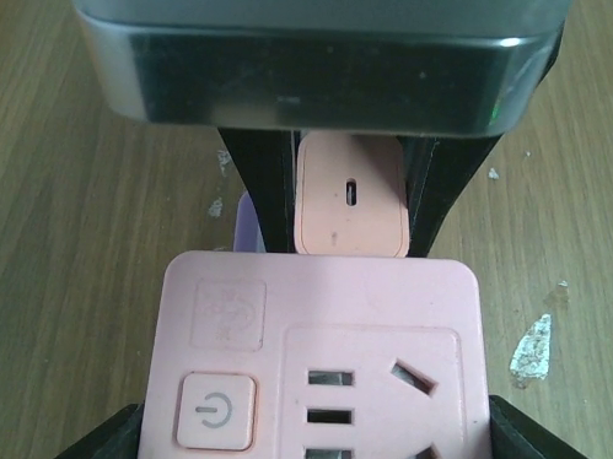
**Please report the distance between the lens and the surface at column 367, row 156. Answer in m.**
0.123 meters or so.

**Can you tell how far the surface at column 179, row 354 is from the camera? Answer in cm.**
It's roughly 8.3 centimeters from the lens.

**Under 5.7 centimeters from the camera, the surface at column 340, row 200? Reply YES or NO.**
NO

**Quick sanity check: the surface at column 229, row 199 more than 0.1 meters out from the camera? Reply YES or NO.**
YES

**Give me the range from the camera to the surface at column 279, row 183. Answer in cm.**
Somewhere near 11.0 centimeters.

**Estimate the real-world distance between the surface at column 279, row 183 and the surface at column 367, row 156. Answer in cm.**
The distance is about 2.6 centimeters.

